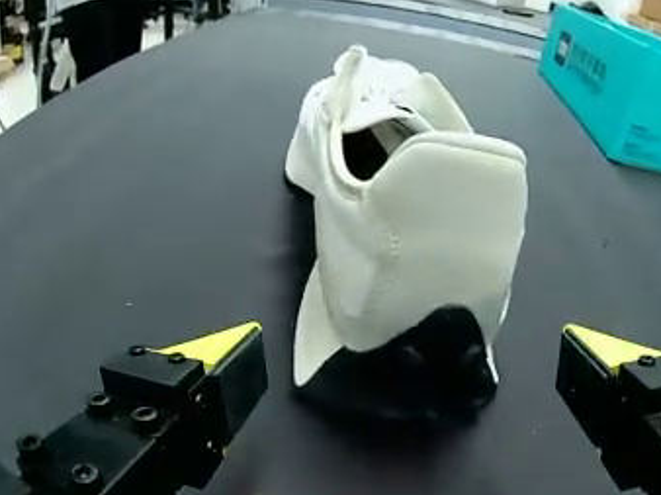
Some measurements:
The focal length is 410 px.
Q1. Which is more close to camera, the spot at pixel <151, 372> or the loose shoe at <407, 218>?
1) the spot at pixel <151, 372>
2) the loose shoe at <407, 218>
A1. 1

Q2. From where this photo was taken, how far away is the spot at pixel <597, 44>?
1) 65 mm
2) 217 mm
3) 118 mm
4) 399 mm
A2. 4

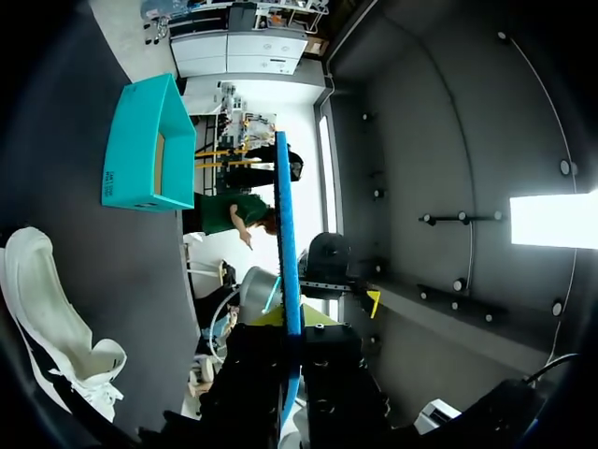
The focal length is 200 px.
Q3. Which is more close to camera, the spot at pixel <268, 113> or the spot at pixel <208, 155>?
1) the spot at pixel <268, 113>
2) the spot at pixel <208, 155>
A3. 2

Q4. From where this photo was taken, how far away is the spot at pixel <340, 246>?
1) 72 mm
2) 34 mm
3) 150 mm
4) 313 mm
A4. 4

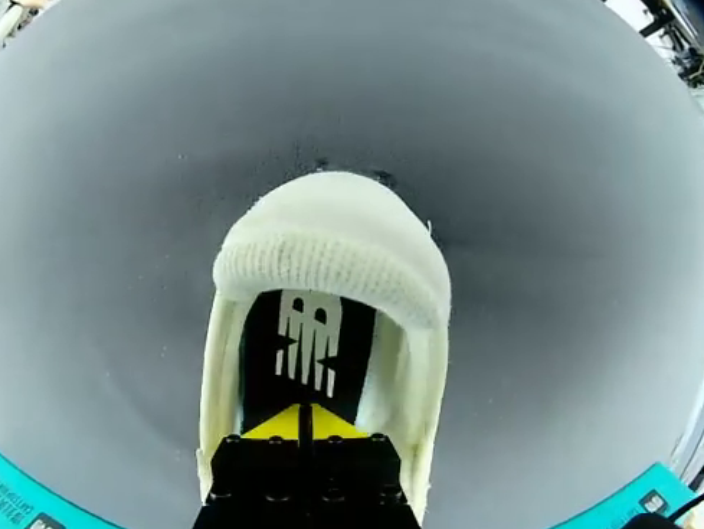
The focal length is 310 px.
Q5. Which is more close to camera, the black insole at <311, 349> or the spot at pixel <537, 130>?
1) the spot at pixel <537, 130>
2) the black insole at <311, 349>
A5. 2

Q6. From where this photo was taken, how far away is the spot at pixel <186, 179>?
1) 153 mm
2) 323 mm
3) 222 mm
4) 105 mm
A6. 1

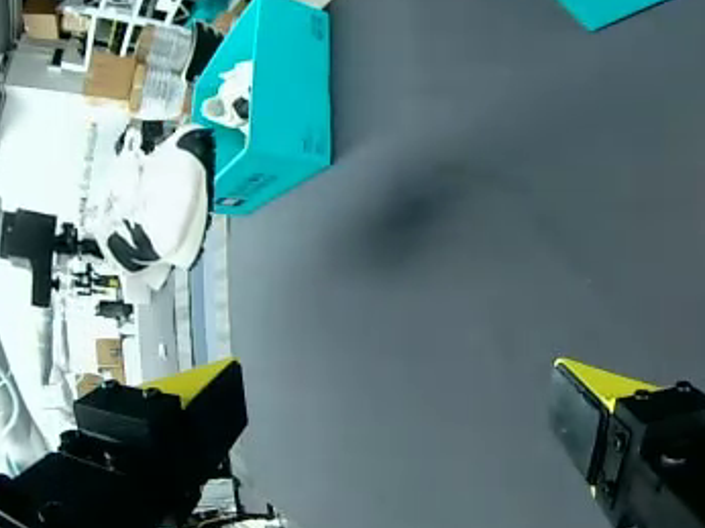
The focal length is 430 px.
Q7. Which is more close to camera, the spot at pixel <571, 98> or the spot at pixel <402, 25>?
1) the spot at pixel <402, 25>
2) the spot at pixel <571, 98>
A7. 2

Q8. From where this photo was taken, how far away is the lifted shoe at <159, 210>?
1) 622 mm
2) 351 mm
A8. 2

